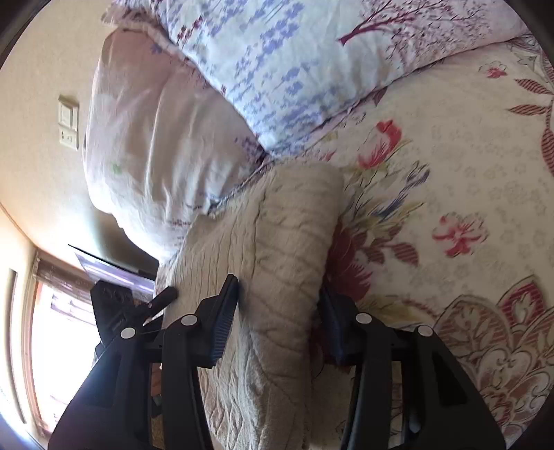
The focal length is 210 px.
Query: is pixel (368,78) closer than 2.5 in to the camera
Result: No.
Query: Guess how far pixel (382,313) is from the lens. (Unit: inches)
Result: 3.8 in.
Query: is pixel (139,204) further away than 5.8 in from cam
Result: Yes.
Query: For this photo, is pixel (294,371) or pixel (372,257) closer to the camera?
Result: Pixel (294,371).
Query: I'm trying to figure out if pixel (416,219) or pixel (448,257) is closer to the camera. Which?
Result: Pixel (448,257).
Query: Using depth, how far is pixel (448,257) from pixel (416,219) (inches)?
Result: 1.2 in.
